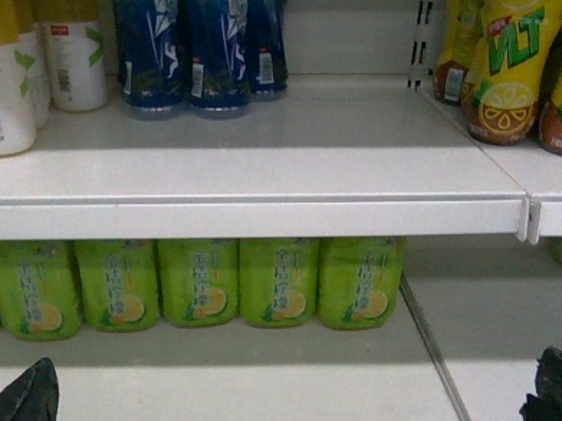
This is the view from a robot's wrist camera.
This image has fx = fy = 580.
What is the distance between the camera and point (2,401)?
Roughly 8.2 centimetres from the viewpoint.
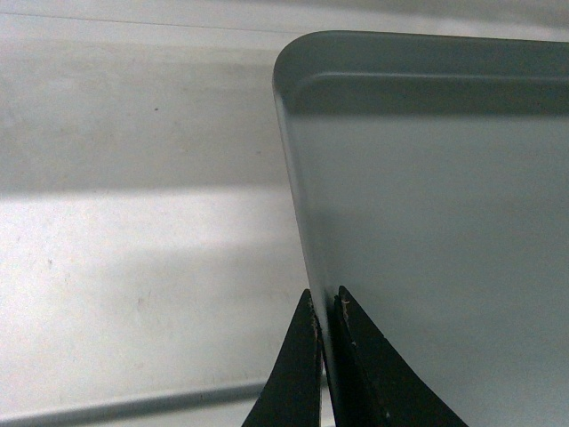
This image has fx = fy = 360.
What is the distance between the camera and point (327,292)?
Roughly 10.3 centimetres from the viewpoint.
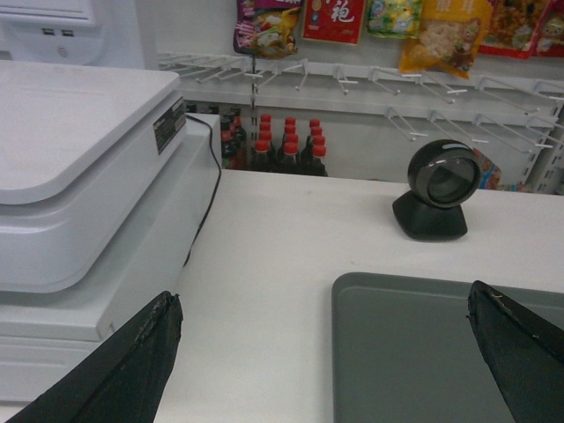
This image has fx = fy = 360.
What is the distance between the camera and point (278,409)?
Roughly 29.5 centimetres from the viewpoint.
